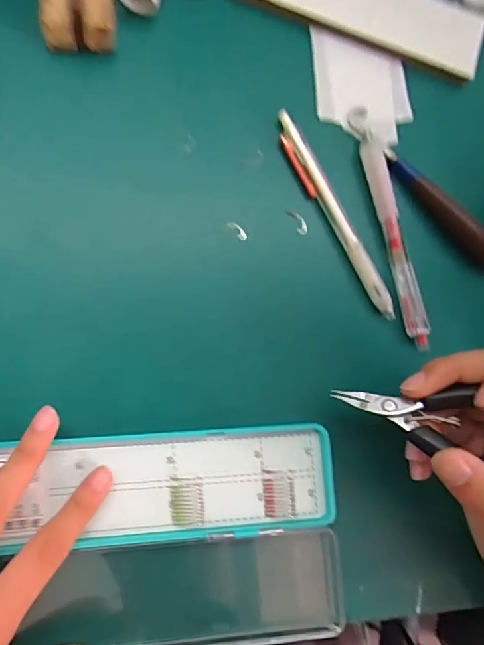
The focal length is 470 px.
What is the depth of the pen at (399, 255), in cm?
28.9
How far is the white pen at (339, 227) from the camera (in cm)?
28.8
